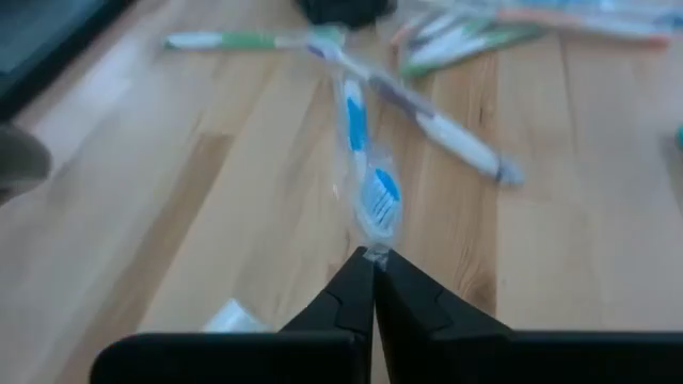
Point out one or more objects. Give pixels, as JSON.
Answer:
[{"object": "blue-and-white toothbrush", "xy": [361, 160]}]

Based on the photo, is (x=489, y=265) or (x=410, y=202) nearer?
(x=489, y=265)

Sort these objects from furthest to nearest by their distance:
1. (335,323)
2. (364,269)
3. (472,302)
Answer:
(472,302)
(364,269)
(335,323)

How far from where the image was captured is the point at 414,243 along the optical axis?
18.4 cm

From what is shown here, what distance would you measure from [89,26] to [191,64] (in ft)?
0.511

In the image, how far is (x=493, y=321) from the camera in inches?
2.45

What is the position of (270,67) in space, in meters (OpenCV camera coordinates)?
(-0.062, -0.108, 0.292)

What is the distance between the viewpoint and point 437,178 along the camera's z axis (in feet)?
0.673

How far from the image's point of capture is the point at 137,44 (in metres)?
0.348

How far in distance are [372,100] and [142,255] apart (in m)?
0.182

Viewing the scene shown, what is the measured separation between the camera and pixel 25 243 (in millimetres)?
221

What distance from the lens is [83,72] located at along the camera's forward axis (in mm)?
331

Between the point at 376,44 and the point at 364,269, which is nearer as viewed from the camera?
the point at 364,269

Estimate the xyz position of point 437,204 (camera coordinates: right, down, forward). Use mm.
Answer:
(53, 5, 195)

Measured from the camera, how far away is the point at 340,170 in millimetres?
219

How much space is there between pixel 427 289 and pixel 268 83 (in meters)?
0.247

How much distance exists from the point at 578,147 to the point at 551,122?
0.024 metres

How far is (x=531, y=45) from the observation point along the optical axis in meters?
0.262
